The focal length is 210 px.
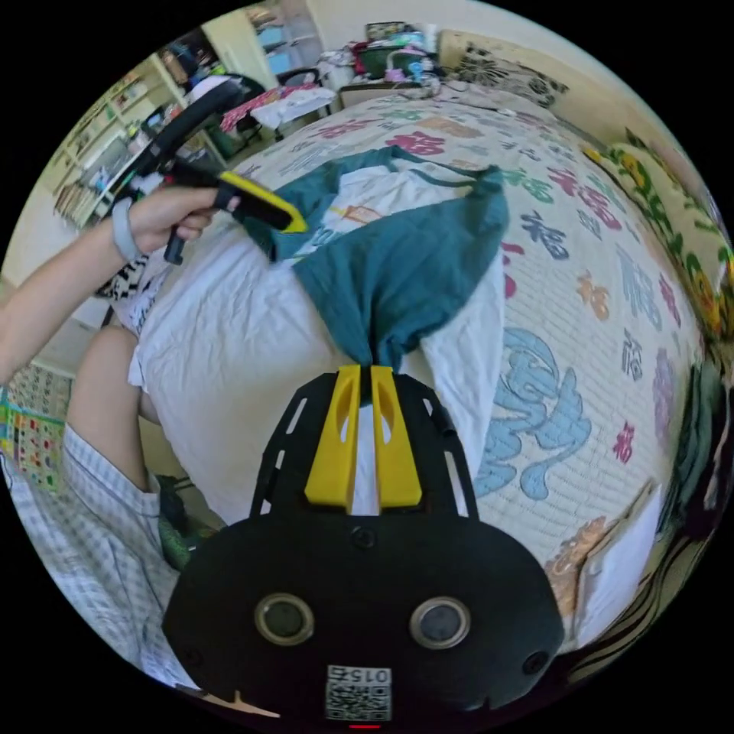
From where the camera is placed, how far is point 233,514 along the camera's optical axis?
21.0 cm

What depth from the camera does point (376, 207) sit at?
267 mm

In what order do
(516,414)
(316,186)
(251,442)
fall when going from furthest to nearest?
(316,186) > (251,442) > (516,414)

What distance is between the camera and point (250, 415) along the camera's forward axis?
0.227 m

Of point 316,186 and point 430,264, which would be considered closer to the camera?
point 430,264

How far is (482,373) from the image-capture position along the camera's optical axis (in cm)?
19.2

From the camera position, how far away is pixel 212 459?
0.226 m

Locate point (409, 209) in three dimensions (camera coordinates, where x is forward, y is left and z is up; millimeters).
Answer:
(243, -56, 222)

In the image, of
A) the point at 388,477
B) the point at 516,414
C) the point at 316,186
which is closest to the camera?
the point at 388,477

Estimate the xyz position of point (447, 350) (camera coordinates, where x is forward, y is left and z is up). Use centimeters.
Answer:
(19.9, -7.6, 2.1)

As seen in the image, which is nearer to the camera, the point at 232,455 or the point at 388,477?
the point at 388,477

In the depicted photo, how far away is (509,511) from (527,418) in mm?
96

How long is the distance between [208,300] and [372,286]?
0.892 feet

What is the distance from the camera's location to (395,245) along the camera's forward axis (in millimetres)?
223

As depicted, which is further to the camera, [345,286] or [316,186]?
[316,186]

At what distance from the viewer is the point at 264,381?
0.232 m

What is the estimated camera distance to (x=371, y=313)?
211 millimetres

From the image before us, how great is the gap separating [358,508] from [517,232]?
0.399 meters

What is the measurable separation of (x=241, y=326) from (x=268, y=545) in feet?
0.916

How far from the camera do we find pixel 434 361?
0.197 m

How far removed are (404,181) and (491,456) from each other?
0.419 metres

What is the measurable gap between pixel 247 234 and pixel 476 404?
43.5 centimetres

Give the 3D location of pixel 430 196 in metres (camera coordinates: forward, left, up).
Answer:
(0.260, -0.095, 0.273)
